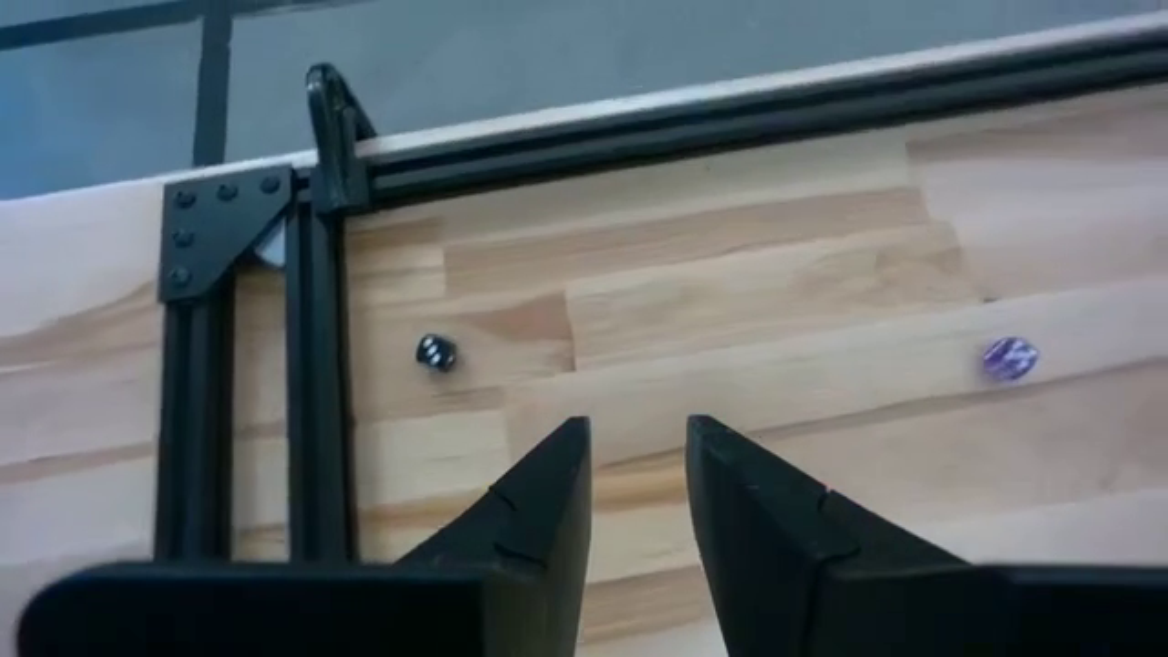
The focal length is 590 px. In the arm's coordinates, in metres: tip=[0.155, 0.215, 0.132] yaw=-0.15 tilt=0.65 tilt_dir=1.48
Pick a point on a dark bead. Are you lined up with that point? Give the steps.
Dark bead: pixel (435, 351)
Where the gripper would land if it went straight down: (632, 481)
Gap right in the picture ≈ -0.083 m
Gap up in the picture ≈ 0.054 m
Picture right, in the arm's axes = (cos(yaw), sin(yaw)) = (cos(-0.15), sin(-0.15)) = (0.989, -0.149)
Picture up, in the arm's axes = (-sin(yaw), cos(yaw)) = (0.149, 0.989)
Move = gap right × picture right + gap up × picture up = -0.083 × (0.989, -0.149) + 0.054 × (0.149, 0.989) = (-0.074, 0.066) m
New position = tip + move = (0.155, 0.215) + (-0.074, 0.066) = (0.081, 0.281) m
Length of the move = √((-0.074)² + 0.066²) = 0.099 m
Lined up (within 0.02 m)? 0.099 ≥ 0.02, so no
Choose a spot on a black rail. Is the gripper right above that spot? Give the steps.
Black rail: pixel (730, 119)
Where the gripper would land if it went straight down: (632, 481)
Gap right in the picture ≈ 0.052 m
Gap up in the picture ≈ 0.165 m
Picture right, in the arm's axes = (cos(yaw), sin(yaw)) = (cos(-0.15), sin(-0.15)) = (0.989, -0.149)
Picture up, in the arm's axes = (-sin(yaw), cos(yaw)) = (0.149, 0.989)
Move = gap right × picture right + gap up × picture up = 0.052 × (0.989, -0.149) + 0.165 × (0.149, 0.989) = (0.076, 0.155) m
New position = tip + move = (0.155, 0.215) + (0.076, 0.155) = (0.231, 0.370) m
Length of the move = √(0.076² + 0.155²) = 0.173 m
Lined up (within 0.02 m)? 0.173 ≥ 0.02, so no
